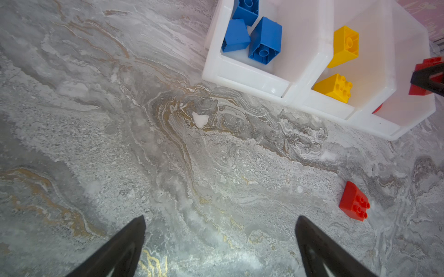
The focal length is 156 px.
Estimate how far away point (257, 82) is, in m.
0.18
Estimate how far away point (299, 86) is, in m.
0.19
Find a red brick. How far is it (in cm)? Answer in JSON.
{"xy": [354, 201], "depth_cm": 24.7}
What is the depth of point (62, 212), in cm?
14.1
